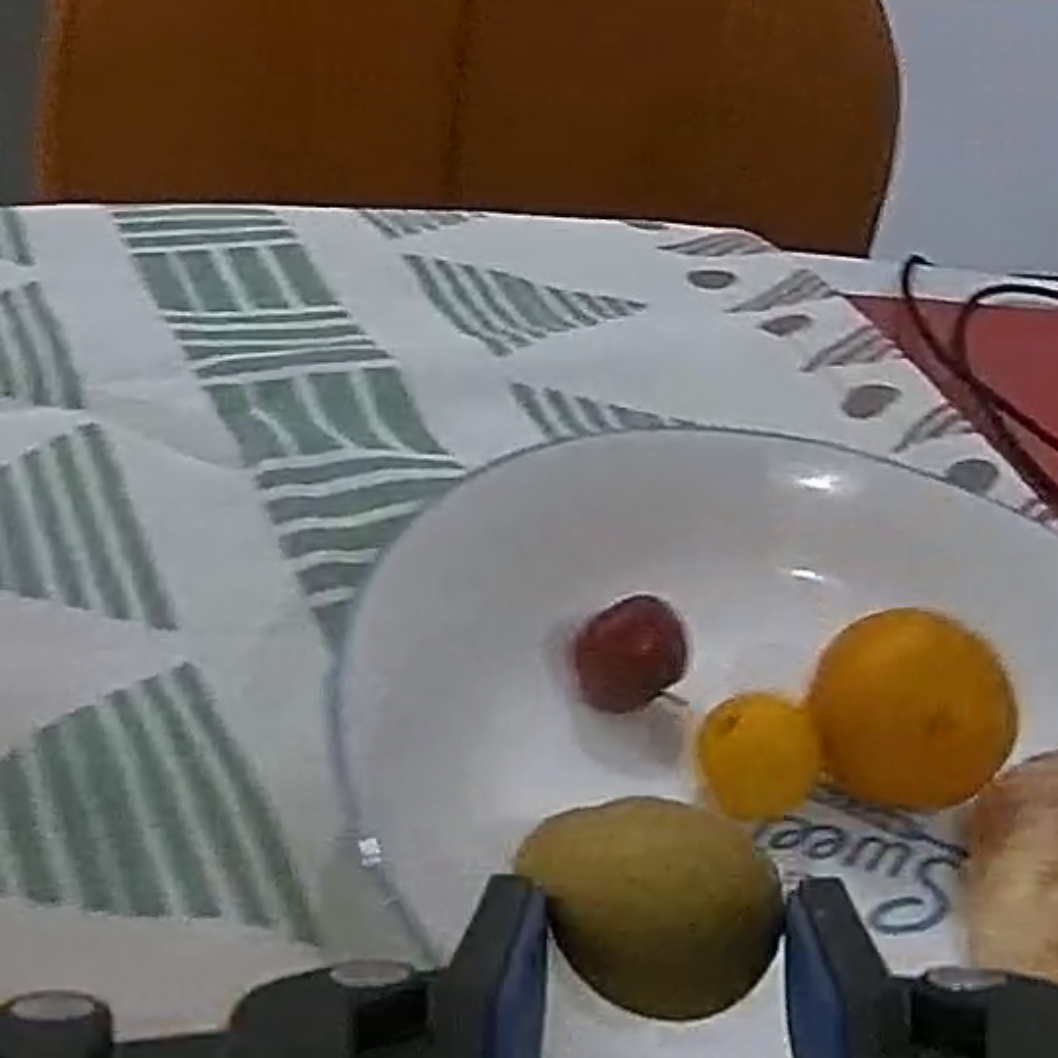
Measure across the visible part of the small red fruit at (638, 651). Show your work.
Physical span ≈ 2.5 cm
Edge pixels: (573, 684), (685, 628)
Apparent span = sqrt((685 - 573)^2 + (684 - 628)^2) = 125 px
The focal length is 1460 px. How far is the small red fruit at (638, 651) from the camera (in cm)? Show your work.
Distance = focal length * physical span / apparent span = 1460 * 2.5 / 125 = 29.2 cm
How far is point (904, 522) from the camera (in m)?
0.344
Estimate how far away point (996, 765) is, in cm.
28.9
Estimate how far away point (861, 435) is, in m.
0.423
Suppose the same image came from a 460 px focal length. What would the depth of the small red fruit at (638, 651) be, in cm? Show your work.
Distance = focal length * physical span / apparent span = 460 * 2.5 / 125 = 9.2 cm
